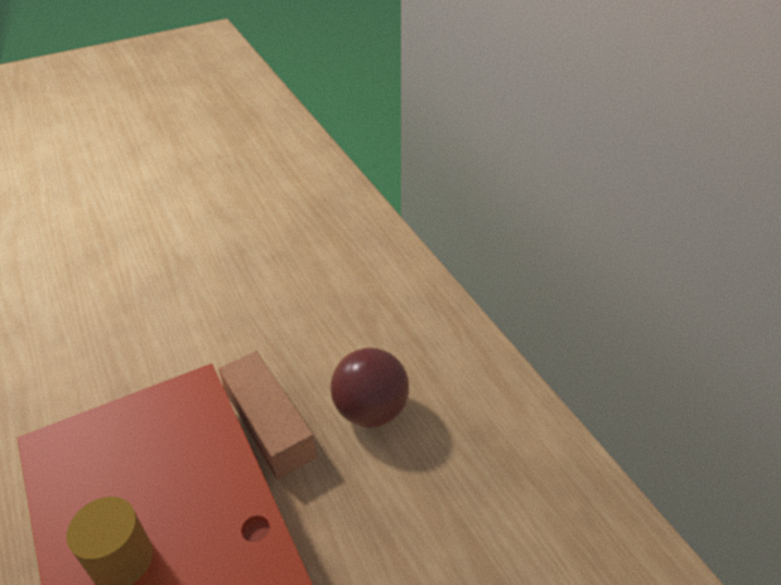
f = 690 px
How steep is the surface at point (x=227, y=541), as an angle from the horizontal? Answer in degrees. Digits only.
0

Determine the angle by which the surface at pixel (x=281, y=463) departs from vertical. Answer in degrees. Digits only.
0

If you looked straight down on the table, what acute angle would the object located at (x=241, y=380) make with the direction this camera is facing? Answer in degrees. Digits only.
32

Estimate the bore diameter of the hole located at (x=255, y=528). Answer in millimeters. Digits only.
19

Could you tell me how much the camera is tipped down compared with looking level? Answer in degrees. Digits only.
44

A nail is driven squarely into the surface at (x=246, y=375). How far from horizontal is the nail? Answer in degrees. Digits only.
90

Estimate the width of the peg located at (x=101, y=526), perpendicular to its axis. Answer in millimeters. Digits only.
40

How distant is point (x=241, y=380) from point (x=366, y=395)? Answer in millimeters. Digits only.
114

